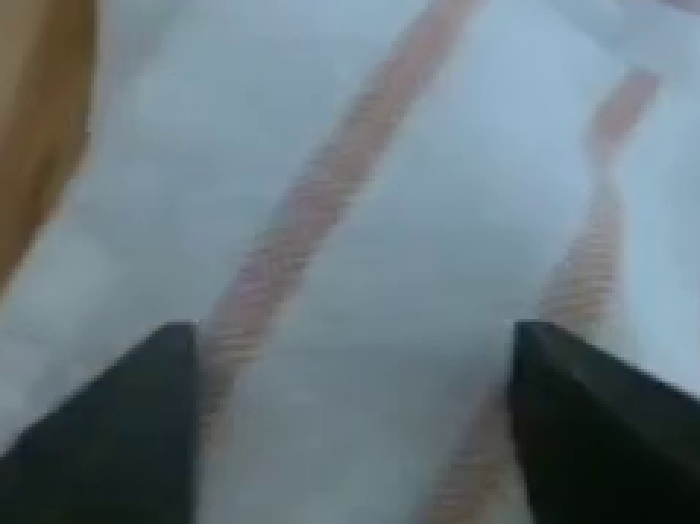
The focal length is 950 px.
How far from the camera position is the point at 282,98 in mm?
128

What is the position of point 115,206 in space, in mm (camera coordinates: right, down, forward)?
(-32, -8, 125)

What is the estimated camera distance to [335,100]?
0.420 feet

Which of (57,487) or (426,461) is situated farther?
(426,461)

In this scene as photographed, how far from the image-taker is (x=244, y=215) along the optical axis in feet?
0.402

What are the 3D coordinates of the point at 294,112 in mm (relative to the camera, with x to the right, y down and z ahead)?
(-8, -20, 127)

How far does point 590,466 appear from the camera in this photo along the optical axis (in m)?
0.086

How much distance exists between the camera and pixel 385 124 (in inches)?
5.00

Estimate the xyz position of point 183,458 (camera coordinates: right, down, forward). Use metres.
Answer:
(-0.016, 0.018, 0.089)

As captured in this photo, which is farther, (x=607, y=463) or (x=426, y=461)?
(x=426, y=461)

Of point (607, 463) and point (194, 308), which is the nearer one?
point (607, 463)

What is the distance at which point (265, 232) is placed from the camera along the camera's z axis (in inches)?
4.79

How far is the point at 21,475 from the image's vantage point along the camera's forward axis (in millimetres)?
68

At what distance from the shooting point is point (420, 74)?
0.429ft

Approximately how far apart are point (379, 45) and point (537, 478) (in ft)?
0.210

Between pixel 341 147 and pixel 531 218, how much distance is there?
2.6 cm

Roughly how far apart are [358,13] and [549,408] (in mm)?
66

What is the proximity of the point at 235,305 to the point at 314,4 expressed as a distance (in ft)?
0.151

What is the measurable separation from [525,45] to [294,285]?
5.6 cm

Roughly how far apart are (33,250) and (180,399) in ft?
0.159

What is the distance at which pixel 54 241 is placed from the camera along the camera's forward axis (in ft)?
0.411
